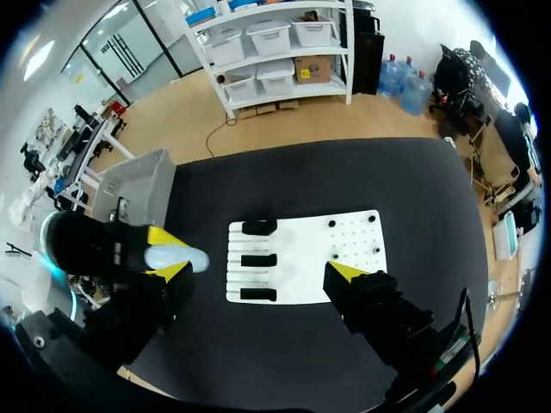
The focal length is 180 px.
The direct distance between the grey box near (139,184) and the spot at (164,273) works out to 57.6 cm.
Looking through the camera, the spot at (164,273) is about 8.4 cm away.
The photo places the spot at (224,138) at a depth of 157.1 cm.
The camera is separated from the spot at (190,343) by 27.4 cm.
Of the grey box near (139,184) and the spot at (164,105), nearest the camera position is the grey box near (139,184).
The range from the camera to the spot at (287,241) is 32.2 cm.
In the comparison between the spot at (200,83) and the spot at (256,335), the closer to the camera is the spot at (256,335).
